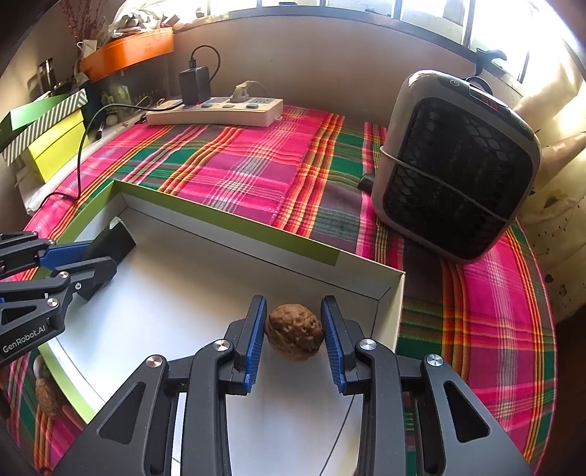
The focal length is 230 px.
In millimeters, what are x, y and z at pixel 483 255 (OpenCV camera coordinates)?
(150, 7, 128)

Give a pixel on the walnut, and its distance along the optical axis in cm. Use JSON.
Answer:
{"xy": [294, 331], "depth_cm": 9.8}

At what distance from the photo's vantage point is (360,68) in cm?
30.4

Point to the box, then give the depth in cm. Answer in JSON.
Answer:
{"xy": [227, 222], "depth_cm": 13.4}

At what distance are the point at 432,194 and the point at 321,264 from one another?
9.1cm

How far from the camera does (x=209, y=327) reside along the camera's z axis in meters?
0.120

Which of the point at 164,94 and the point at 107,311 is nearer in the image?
the point at 107,311

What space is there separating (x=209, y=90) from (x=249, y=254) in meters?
0.341

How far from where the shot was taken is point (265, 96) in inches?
15.39

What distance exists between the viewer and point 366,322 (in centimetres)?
12.5

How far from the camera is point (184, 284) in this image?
135 millimetres

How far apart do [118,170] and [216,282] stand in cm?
23.7

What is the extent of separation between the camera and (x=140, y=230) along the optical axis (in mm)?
161

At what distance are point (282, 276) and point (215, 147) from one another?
19.4cm

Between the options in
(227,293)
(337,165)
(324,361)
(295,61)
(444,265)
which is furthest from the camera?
(295,61)

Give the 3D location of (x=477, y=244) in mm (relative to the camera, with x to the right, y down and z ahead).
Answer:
(137, -1, 124)

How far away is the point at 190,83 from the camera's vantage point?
27.1 centimetres

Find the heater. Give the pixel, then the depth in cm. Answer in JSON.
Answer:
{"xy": [457, 165], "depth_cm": 10.6}

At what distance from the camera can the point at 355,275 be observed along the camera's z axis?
123 mm

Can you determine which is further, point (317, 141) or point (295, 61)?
point (295, 61)
